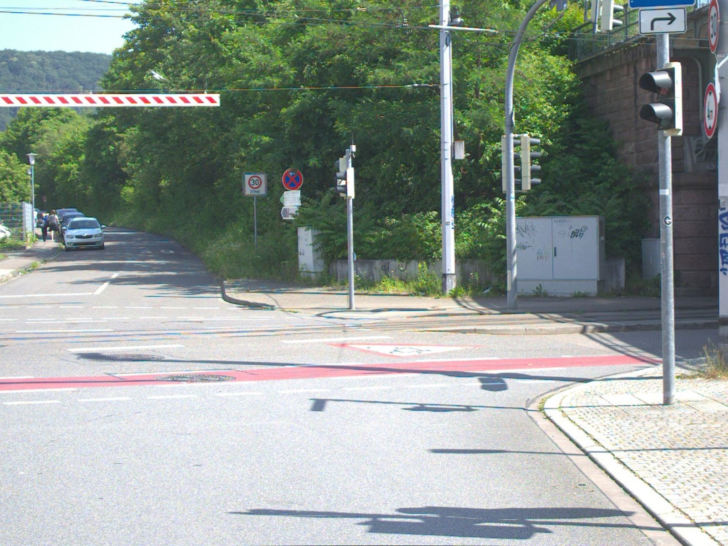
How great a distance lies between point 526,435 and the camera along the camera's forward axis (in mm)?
12455

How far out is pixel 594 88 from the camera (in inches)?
1584

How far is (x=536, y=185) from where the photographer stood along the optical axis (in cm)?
3127

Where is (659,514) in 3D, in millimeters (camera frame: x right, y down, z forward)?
(1695, 1378, 8958)

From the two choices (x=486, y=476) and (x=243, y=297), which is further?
(x=243, y=297)

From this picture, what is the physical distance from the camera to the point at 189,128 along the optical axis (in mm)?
61554

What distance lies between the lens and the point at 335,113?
40.3 m

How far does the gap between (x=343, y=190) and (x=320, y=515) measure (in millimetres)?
29166

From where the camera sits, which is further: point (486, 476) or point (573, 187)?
point (573, 187)

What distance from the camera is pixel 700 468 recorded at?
10.3 metres

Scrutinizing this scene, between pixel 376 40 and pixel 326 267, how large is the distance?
5535 mm

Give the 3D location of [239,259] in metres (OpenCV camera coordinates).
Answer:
(-3.44, -0.37, 43.01)

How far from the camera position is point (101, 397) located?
48.7 feet

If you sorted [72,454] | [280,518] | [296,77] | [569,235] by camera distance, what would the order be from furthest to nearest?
[296,77], [569,235], [72,454], [280,518]

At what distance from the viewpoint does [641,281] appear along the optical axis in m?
34.5

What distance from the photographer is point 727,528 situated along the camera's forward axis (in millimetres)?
8233

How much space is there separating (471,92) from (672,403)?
22280mm

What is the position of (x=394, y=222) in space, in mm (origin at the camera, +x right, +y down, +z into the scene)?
(764, -1238, 38757)

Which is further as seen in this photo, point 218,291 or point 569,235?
point 218,291

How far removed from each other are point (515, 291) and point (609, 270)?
7.28 feet

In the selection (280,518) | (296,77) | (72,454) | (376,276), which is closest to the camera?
(280,518)

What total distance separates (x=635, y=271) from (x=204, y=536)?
88.4 feet

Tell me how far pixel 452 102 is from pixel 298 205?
701cm
